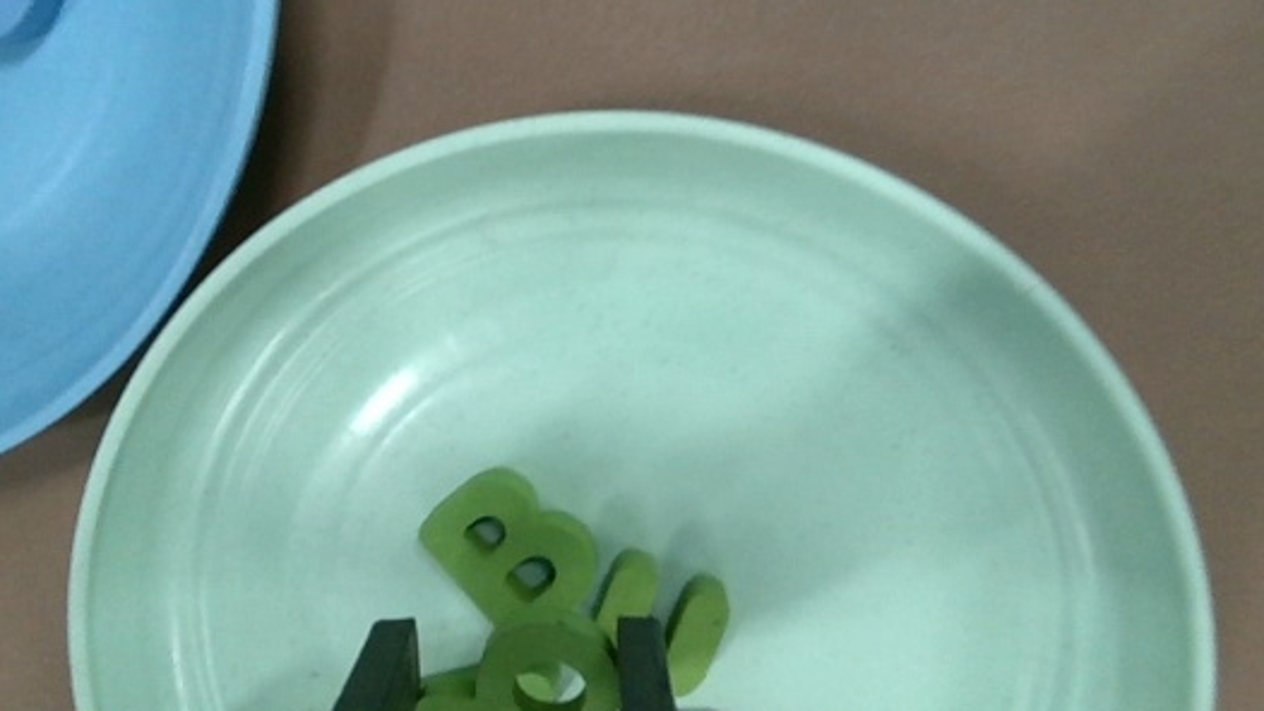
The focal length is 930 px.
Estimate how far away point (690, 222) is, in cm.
16.7
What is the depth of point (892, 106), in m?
0.17
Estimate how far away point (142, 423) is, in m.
0.17
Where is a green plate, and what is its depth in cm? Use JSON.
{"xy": [741, 347], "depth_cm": 17.4}
